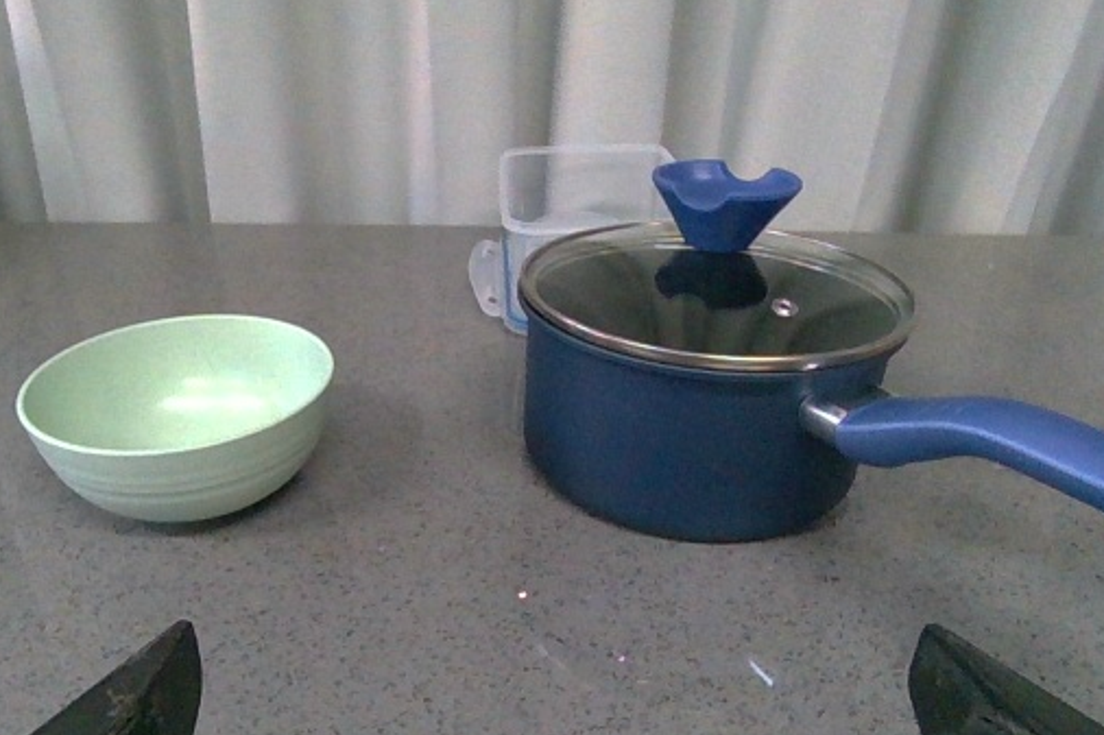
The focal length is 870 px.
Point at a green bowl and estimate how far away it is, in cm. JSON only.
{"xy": [175, 417], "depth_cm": 42.7}
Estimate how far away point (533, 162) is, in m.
0.72
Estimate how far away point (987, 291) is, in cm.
63.4
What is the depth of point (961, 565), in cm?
35.3
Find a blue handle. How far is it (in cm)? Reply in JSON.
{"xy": [718, 210], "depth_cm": 34.6}
